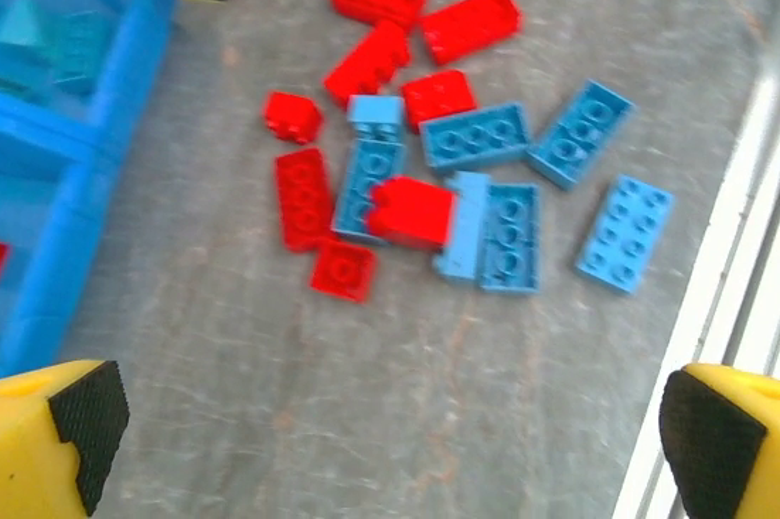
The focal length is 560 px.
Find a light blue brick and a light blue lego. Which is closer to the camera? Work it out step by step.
Light blue brick: pixel (482, 137), depth ≈ 35.8 cm
Light blue lego: pixel (613, 258), depth ≈ 31.3 cm
Comparison: 31.3 < 35.8
Answer: light blue lego
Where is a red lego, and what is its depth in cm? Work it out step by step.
Pixel: (466, 27)
Edges: (428, 44), (515, 5)
Span in pixels = √((515 − 428)² + (44 − 5)²) = 95 px
Physical span ≈ 6.5 cm
Distance = focal length × physical span / span in pixels = 560 × 6.5 / 95 = 38.3 cm
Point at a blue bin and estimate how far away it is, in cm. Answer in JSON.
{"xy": [29, 164], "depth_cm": 39.3}
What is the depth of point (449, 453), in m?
0.311
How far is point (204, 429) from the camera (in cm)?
34.2
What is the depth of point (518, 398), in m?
0.314
